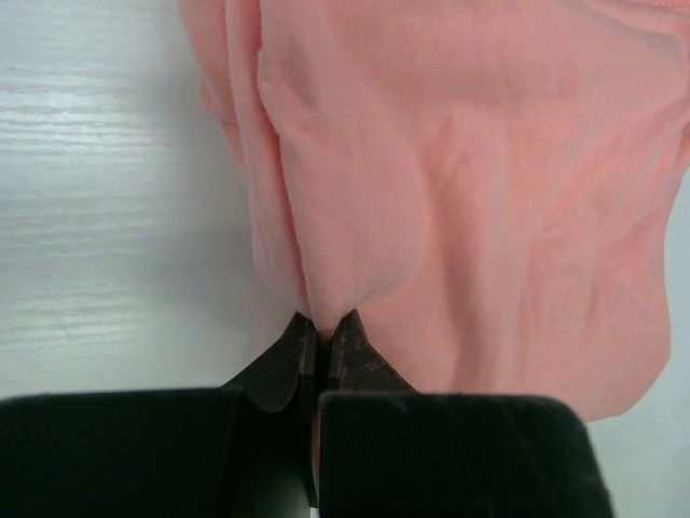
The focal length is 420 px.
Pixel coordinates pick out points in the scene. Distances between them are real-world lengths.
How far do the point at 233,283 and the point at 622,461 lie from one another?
311mm

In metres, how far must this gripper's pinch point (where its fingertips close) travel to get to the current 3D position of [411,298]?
0.031

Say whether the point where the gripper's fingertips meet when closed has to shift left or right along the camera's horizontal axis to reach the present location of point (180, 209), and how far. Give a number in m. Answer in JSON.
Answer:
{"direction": "left", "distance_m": 0.058}

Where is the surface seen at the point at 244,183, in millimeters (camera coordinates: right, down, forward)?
(-41, -32, 165)

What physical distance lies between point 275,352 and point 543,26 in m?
0.155

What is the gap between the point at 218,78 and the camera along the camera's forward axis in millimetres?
135

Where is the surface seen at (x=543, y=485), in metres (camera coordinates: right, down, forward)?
(0.014, 0.016, 0.030)

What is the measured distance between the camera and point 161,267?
0.165 m

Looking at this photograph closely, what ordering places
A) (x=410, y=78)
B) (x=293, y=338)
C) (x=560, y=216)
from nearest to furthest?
(x=293, y=338) < (x=410, y=78) < (x=560, y=216)

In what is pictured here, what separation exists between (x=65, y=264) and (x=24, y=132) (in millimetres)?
47

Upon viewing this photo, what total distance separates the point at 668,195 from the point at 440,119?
15.4cm

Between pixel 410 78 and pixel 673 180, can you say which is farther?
pixel 673 180

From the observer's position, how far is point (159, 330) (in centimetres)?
17.2

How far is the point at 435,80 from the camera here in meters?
0.142

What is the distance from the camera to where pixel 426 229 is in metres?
0.153

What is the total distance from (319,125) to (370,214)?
0.098ft

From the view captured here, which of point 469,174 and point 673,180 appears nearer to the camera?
point 469,174

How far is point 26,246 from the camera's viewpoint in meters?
0.148

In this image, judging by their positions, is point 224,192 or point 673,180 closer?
point 224,192

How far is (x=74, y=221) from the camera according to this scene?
15.1cm

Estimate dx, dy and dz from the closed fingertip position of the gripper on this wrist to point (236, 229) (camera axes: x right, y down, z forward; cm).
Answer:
(-3.9, -3.1, 2.1)

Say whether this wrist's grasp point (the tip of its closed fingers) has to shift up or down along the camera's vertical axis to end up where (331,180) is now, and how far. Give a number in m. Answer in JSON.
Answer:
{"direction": "up", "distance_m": 0.039}

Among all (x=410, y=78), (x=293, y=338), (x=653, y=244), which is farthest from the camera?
(x=653, y=244)

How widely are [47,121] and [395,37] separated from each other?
4.65 inches

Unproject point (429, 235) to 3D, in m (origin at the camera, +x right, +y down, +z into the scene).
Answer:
(0.030, -0.011, 0.154)

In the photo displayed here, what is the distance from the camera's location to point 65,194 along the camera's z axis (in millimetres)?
147

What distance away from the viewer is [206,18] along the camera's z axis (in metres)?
0.134
